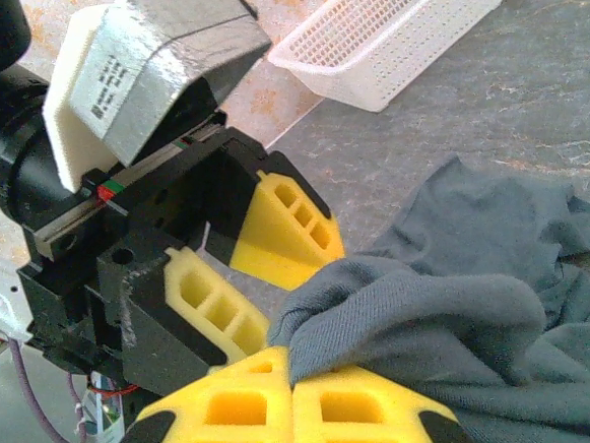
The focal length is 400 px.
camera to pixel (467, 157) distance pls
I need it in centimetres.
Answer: Approx. 43.5 cm.
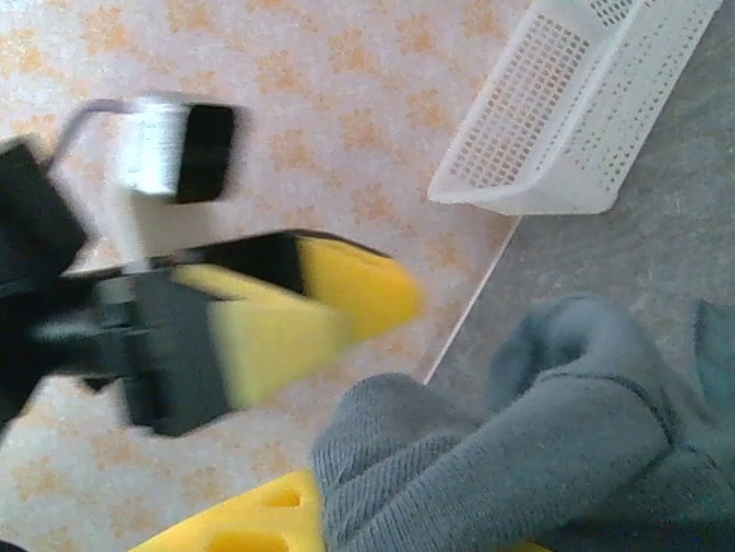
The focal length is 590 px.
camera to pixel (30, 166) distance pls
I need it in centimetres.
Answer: Approx. 25.8 cm.
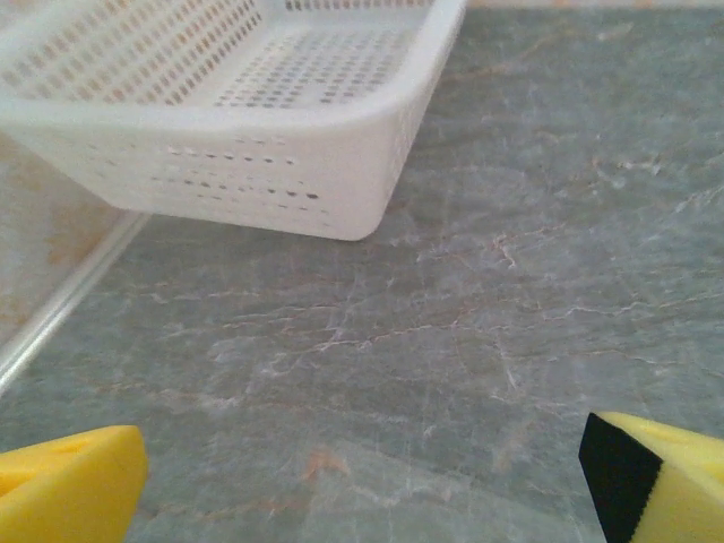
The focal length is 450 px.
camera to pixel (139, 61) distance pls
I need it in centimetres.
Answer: Approx. 33.1 cm.
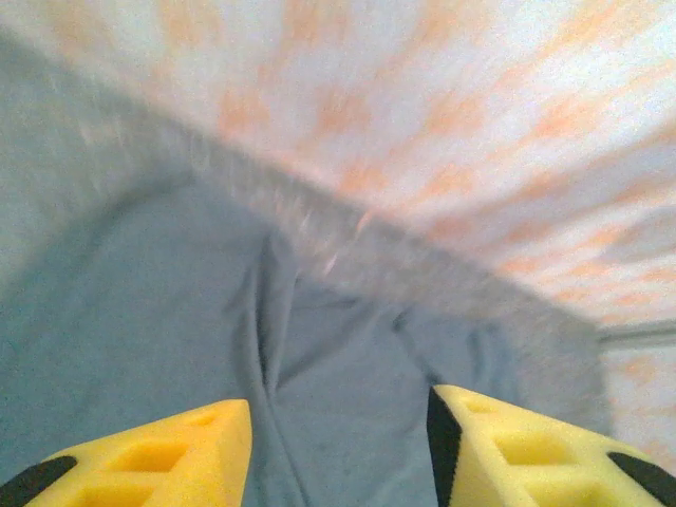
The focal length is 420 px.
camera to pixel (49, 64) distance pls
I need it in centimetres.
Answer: Approx. 32.9 cm.
